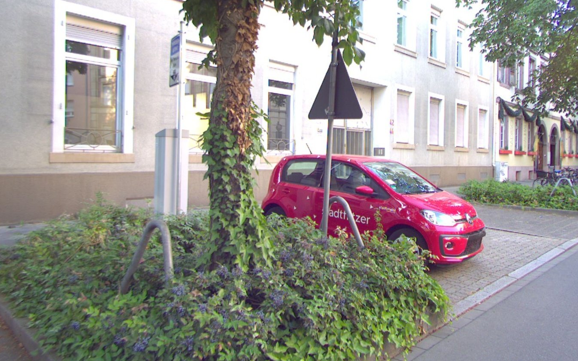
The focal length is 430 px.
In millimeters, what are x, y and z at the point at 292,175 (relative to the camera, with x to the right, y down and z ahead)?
(62, -86, 7074)

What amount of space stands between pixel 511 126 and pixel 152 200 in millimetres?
22948

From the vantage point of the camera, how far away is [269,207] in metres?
7.42

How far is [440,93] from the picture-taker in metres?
17.5

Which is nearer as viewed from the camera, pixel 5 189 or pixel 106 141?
pixel 5 189

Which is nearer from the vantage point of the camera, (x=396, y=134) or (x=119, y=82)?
(x=119, y=82)

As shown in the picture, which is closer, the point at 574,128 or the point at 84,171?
the point at 84,171

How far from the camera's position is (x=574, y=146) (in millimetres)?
33876

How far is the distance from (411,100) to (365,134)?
2.62m

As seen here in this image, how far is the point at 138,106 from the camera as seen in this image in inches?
345

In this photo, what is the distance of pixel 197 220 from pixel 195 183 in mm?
1630

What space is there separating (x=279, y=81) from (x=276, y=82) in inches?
5.0

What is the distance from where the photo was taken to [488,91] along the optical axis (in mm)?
20906

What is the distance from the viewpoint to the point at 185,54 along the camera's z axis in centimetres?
954

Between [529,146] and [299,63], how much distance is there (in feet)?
66.8

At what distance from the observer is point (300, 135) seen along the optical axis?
1198cm

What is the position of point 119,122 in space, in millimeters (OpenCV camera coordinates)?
(-3415, -1133, 8752)

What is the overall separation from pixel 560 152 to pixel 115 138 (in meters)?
32.8

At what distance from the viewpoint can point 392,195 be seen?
18.5ft

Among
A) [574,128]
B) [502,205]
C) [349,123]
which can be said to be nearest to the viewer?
[502,205]

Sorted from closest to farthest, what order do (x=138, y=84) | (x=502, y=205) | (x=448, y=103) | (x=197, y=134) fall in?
(x=138, y=84)
(x=197, y=134)
(x=502, y=205)
(x=448, y=103)

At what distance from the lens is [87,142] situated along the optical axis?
27.0 feet

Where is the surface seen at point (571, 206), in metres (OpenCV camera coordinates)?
(7.67, 0.68, 11.28)
